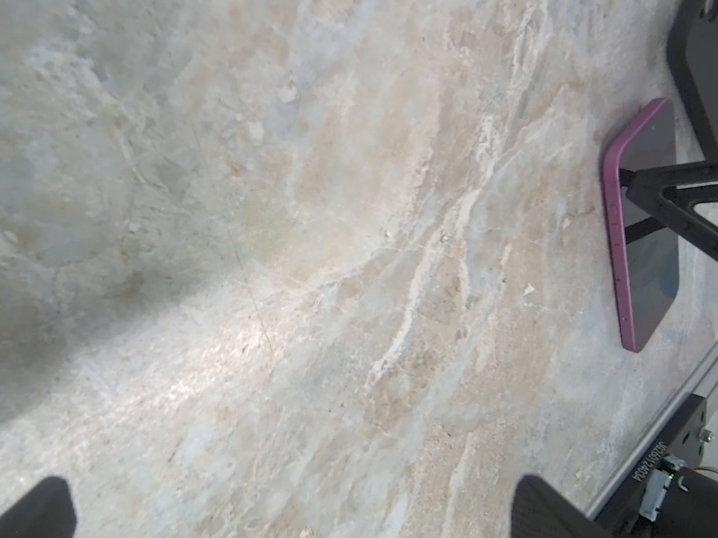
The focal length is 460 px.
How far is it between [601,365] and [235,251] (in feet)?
0.92

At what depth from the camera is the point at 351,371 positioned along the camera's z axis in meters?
0.18

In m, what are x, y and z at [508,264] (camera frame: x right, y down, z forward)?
(0.070, -0.003, 0.234)

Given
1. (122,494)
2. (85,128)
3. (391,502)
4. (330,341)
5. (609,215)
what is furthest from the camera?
(609,215)

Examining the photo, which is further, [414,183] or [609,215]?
[609,215]

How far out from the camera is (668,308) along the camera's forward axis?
1.278 ft

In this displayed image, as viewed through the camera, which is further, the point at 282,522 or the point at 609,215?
the point at 609,215

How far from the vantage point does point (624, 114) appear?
286mm

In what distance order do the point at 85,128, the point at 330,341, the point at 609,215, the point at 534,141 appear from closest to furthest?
the point at 85,128
the point at 330,341
the point at 534,141
the point at 609,215

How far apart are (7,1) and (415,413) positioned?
7.61 inches

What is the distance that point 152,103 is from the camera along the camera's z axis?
11.0 centimetres

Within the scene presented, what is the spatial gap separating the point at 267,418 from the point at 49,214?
0.301 feet

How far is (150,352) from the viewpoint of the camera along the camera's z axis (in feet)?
0.40

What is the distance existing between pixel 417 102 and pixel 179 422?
13.4cm

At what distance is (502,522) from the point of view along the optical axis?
10.86 inches

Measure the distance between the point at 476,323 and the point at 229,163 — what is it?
0.471ft

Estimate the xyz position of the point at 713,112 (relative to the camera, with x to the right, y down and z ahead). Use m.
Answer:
(0.243, -0.104, 0.353)

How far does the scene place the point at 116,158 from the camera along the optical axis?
10.7 cm

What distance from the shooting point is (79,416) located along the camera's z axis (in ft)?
0.37

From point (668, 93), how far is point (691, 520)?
282mm

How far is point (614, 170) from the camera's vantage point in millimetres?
269

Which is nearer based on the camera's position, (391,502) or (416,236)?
(416,236)

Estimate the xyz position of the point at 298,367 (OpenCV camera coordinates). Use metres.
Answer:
(-0.022, 0.032, 0.160)
